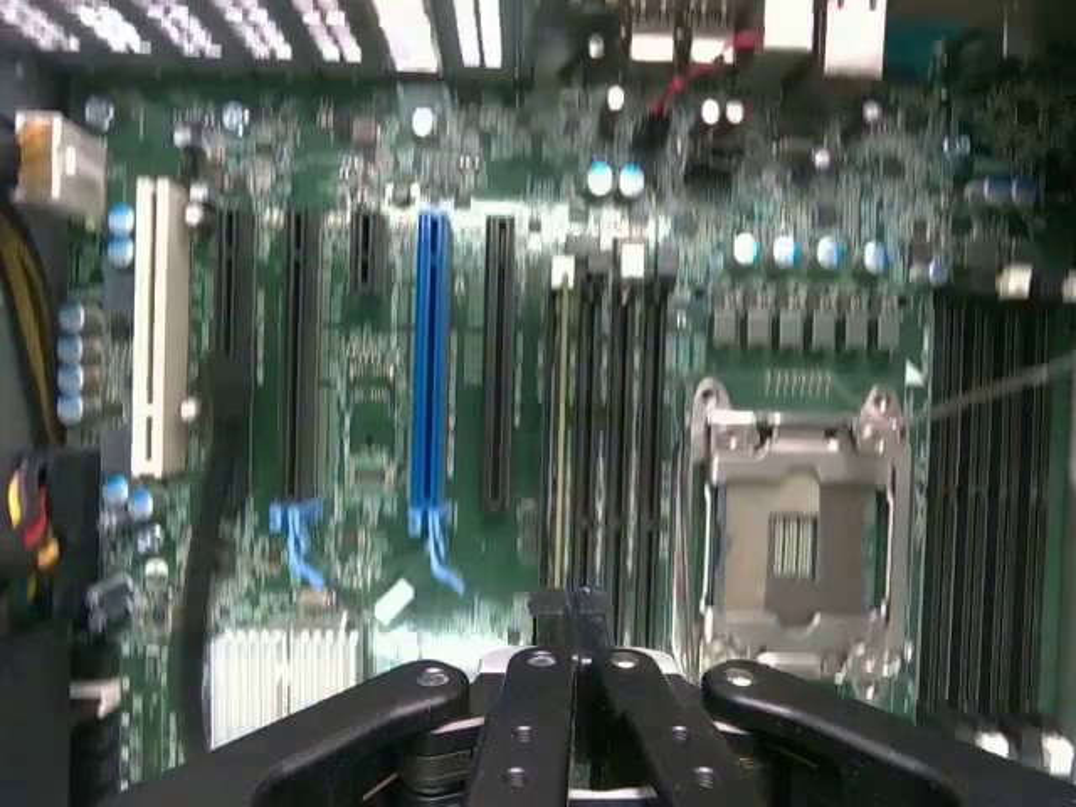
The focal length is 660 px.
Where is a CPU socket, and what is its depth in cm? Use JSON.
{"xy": [799, 538], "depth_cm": 21.1}
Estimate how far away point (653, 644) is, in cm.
21.1
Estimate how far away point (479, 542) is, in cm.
21.1
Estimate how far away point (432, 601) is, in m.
0.211
